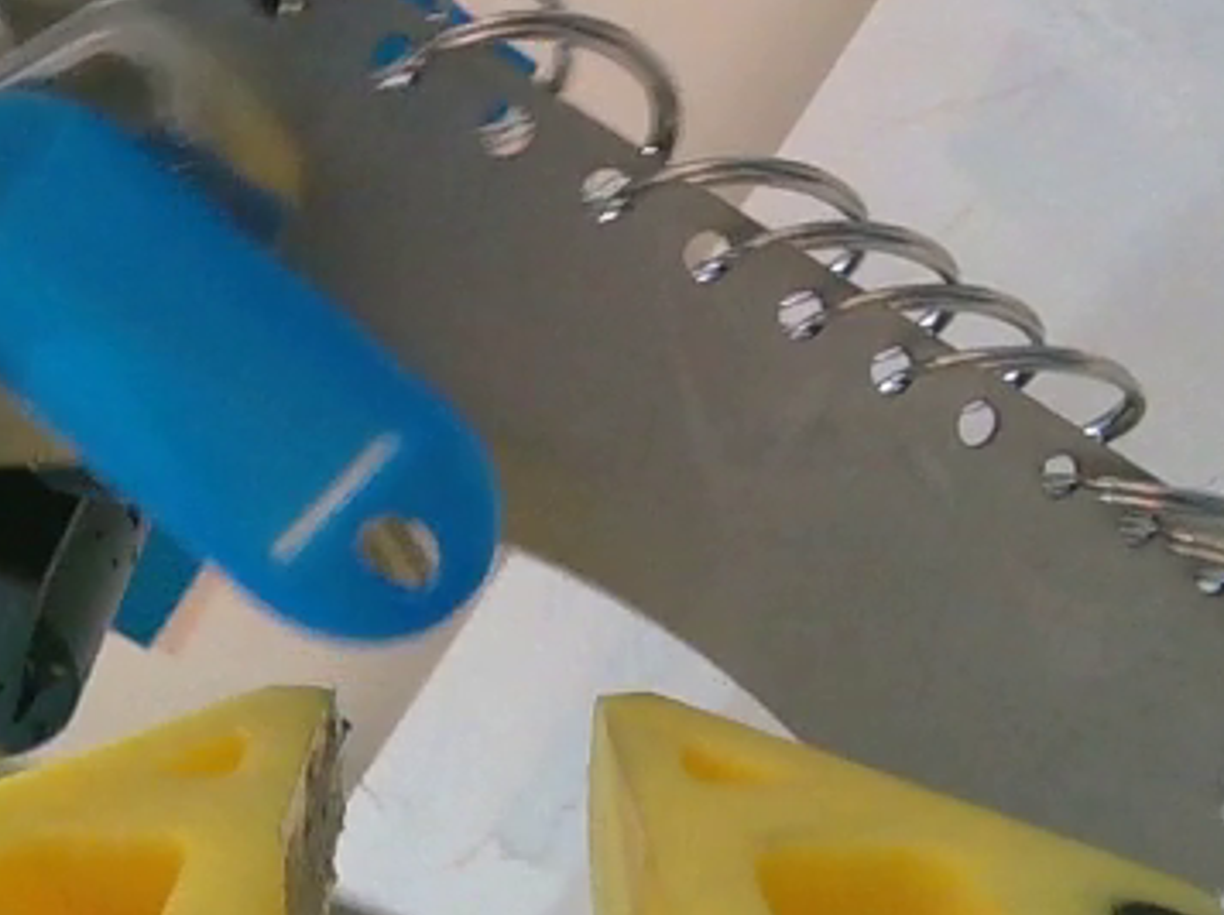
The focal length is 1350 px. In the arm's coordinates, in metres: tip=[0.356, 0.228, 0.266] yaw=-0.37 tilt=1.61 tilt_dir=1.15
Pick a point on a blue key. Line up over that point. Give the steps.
Blue key: at (197, 368)
Spot straight below the gripper: (464, 752)
Gap right in the picture ≈ 0.011 m (measured in the arm's xy plane; from this camera angle, the point appears left of the landing spot)
Gap up in the picture ≈ 0.005 m
Picture right, in the arm's axes = (cos(yaw), sin(yaw)) = (cos(-0.37), sin(-0.37)) = (0.932, -0.362)
Picture up, in the arm's axes = (-sin(yaw), cos(yaw)) = (0.362, 0.932)
Move = gap right × picture right + gap up × picture up = 0.011 × (0.932, -0.362) + 0.005 × (0.362, 0.932) = (0.012, 0.001) m
Target = tip + move = (0.356, 0.228) + (0.012, 0.001) = (0.368, 0.229) m
Distance to move = √(0.012² + 0.001²) = 0.012 m
Already lined up (within 0.02 m)? 0.012 < 0.02, so yes
